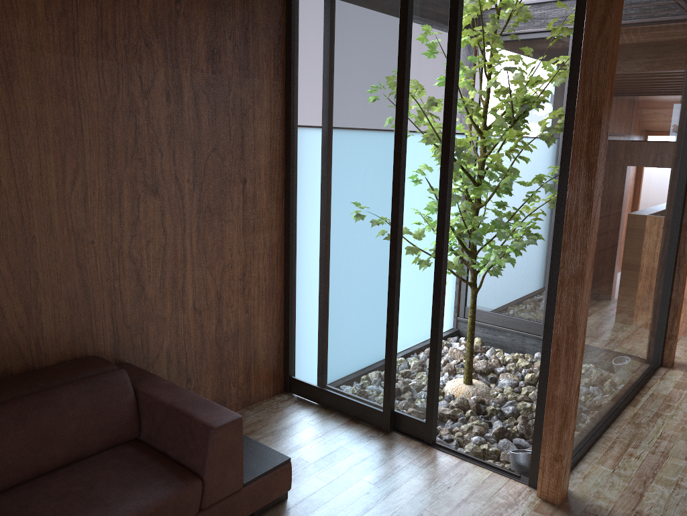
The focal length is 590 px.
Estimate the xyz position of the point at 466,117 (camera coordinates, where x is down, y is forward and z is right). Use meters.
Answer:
(-0.85, 3.52, 0.67)

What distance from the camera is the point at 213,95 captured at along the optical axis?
9.25 ft

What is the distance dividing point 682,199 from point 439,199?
2075 millimetres

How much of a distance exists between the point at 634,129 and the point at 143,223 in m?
2.31

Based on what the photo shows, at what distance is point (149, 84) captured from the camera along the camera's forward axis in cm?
256

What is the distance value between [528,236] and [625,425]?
3.80 ft

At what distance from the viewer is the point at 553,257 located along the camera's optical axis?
2.41 meters

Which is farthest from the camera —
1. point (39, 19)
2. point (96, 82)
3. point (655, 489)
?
point (655, 489)

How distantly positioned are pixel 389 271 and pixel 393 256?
0.25 ft

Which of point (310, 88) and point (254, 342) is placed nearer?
point (310, 88)

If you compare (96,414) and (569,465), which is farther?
(569,465)

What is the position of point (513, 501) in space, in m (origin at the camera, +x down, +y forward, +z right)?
(1.01, 2.51, 0.68)

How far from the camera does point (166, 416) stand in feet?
7.37

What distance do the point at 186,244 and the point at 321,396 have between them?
115cm

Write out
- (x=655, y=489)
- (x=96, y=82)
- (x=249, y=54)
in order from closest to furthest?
(x=96, y=82), (x=655, y=489), (x=249, y=54)

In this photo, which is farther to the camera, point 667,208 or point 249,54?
point 667,208

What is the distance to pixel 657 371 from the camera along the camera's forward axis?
158 inches

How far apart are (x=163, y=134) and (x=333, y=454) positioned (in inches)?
66.0

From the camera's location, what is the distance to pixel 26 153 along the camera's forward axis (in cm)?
221

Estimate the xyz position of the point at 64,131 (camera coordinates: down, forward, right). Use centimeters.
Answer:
(-50, 231, -112)

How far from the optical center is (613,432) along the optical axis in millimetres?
3143

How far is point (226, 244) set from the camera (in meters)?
3.02

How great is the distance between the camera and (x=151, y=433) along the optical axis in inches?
90.5
